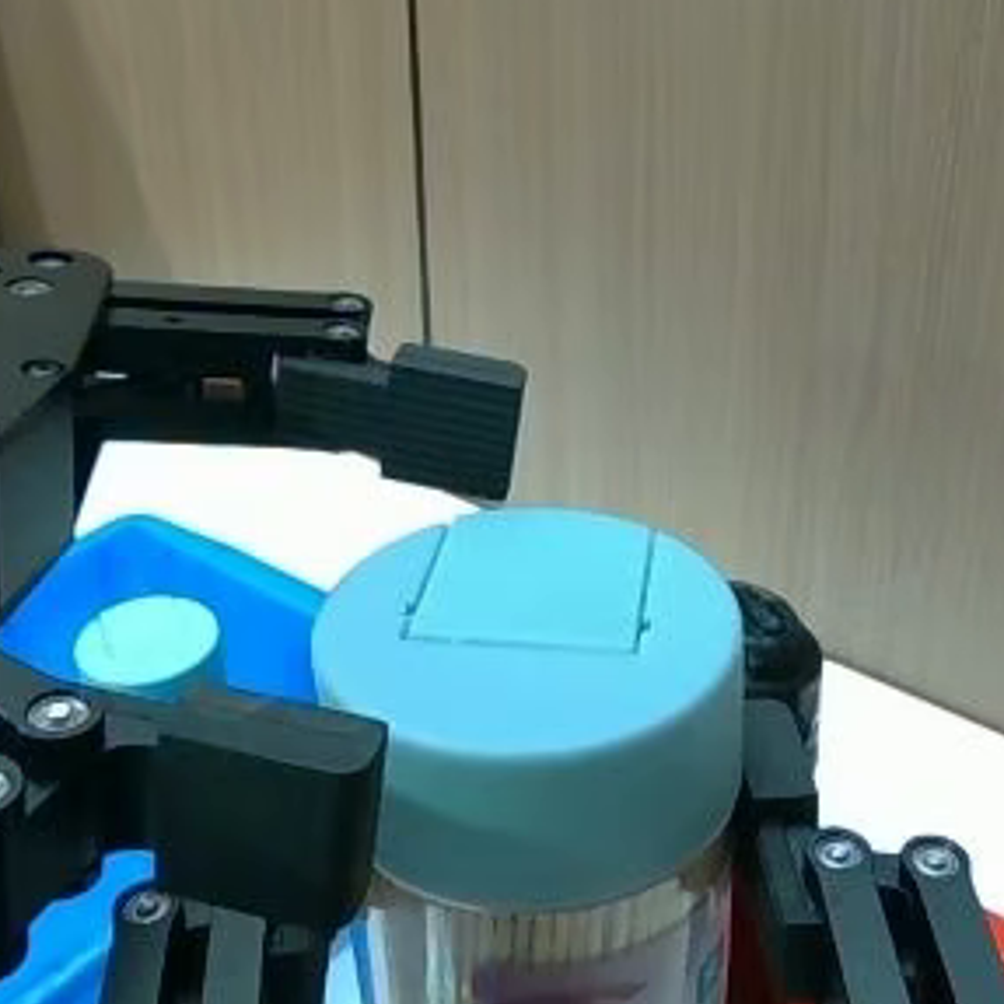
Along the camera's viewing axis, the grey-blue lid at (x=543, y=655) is 138 millimetres out.
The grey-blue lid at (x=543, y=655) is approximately 39 millimetres in width.
